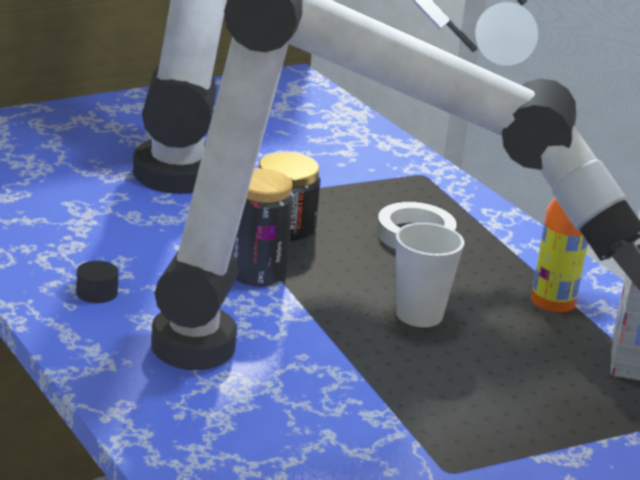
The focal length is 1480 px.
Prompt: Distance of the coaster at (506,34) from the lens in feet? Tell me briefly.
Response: I'd say 6.7 feet.

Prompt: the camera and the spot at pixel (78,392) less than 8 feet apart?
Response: yep

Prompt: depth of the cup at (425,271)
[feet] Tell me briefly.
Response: Looks like 5.8 feet.

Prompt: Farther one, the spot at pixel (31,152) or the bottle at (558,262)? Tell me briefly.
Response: The spot at pixel (31,152) lies farther out.

